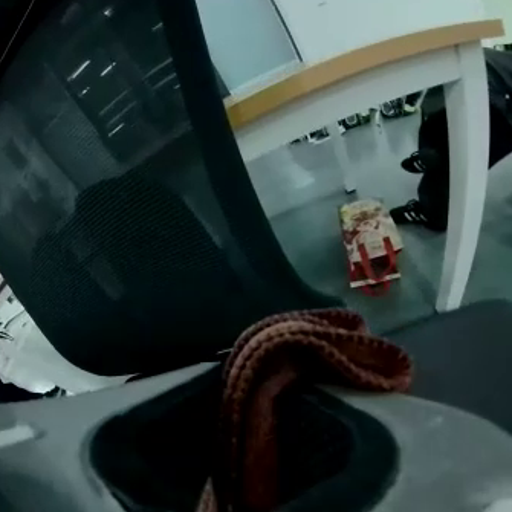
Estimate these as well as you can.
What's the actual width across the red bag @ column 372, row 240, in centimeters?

Roughly 20.6 cm.

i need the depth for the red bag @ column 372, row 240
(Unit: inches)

Roughly 30.9 in from the viewpoint.

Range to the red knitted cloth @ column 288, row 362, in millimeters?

About 79 mm from the camera.

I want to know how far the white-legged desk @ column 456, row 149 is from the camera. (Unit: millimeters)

It's about 295 mm away.

